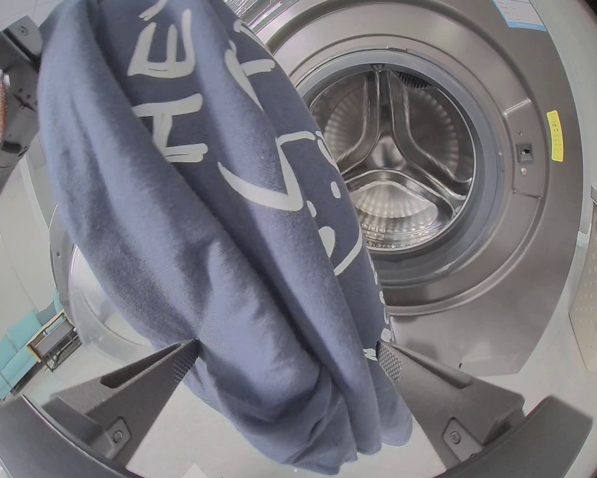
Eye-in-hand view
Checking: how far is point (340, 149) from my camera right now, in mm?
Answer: Around 508 mm
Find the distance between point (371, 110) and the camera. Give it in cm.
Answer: Around 41.3 cm
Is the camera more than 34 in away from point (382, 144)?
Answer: No
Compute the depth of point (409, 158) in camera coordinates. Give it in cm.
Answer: Around 42.8 cm
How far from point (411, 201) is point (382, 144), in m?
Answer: Around 0.171 m
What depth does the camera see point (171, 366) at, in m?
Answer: Around 0.063 m
